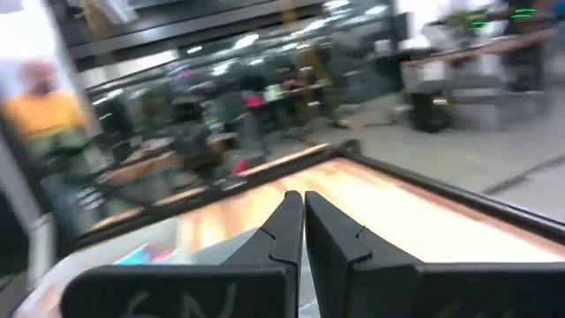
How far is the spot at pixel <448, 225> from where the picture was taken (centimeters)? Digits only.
40.2

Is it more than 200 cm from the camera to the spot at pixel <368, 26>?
Yes.

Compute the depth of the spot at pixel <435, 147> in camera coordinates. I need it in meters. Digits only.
2.974

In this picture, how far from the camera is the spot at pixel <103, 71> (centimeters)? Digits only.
457.8

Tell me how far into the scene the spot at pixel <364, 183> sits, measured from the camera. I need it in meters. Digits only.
0.611

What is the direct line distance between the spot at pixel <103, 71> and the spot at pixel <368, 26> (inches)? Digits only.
169.7

